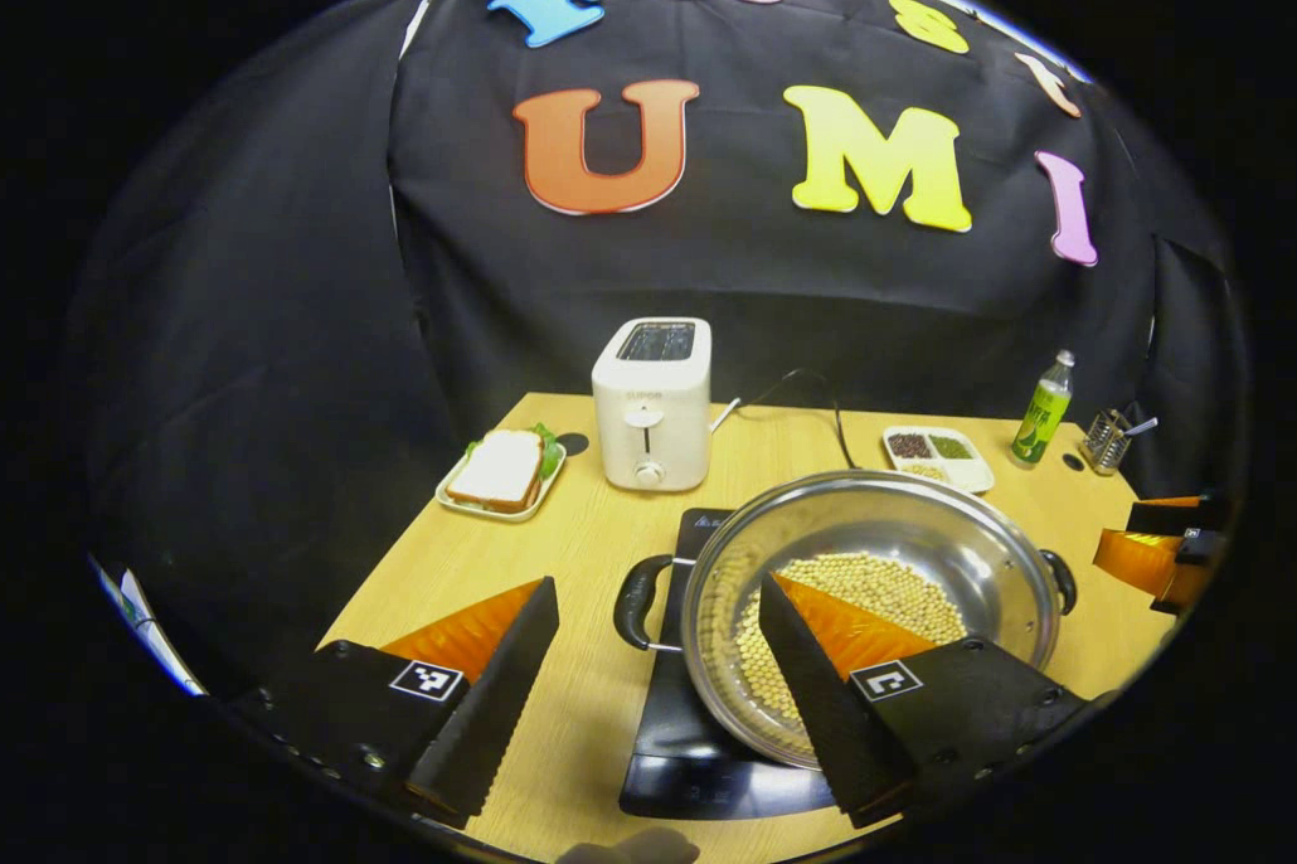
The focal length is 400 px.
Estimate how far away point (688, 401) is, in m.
0.385
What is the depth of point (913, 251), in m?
0.506
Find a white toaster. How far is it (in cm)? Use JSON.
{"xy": [652, 404], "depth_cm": 38.7}
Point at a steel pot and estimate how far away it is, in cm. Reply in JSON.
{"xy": [936, 530], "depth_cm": 27.4}
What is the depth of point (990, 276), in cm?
49.7
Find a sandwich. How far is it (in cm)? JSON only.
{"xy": [499, 471], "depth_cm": 42.0}
